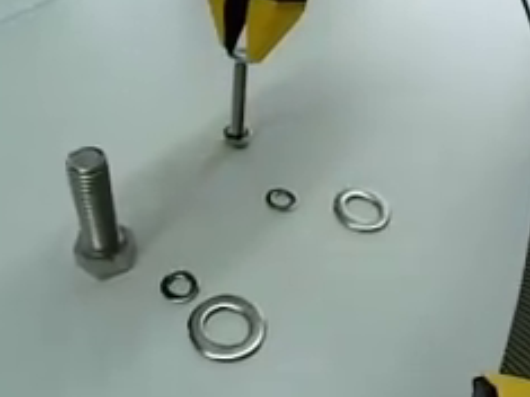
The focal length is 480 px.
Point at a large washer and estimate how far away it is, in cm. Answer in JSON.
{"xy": [226, 328], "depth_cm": 21.9}
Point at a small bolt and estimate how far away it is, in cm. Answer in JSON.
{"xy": [240, 104], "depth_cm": 31.2}
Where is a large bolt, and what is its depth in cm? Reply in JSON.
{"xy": [98, 217], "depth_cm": 22.5}
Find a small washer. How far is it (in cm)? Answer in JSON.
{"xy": [179, 285], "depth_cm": 23.9}
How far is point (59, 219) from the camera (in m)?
0.271
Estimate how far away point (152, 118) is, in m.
0.354
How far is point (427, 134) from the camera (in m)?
0.350
